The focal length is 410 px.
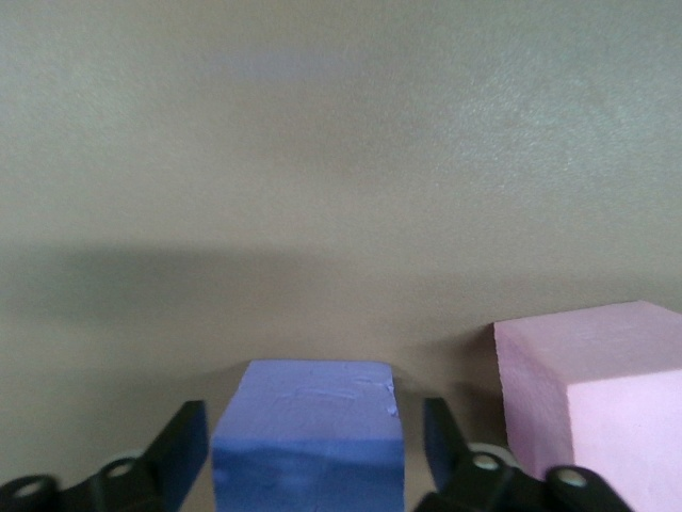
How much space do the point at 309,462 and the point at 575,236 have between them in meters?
0.14

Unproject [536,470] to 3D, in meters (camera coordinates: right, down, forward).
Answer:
(0.071, 0.078, 0.150)

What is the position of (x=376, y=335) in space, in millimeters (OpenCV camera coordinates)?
(14, 34, 179)

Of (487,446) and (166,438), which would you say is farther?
(487,446)

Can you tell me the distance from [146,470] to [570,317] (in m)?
0.16

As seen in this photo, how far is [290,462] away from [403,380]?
0.07 metres

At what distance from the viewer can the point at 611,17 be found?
0.523 feet

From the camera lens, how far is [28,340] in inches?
7.27

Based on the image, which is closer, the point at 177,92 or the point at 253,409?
the point at 253,409

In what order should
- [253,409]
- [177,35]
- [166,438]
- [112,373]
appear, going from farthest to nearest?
1. [112,373]
2. [177,35]
3. [253,409]
4. [166,438]

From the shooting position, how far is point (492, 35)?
6.36 inches

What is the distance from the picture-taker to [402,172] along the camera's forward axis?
0.17m

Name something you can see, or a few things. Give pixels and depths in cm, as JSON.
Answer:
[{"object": "purple foam cube", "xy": [310, 432], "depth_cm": 13.0}]

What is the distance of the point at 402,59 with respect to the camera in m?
0.16

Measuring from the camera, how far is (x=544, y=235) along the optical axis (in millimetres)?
171

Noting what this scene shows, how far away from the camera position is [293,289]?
0.583ft

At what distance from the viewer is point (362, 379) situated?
0.17 meters

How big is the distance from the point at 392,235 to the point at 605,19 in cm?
11.8
